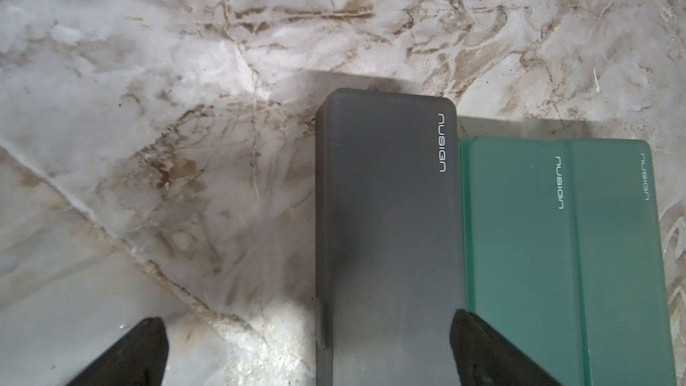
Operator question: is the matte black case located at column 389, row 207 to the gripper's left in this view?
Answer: no
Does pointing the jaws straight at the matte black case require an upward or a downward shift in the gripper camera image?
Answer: up
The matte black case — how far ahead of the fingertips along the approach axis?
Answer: 0.048 m
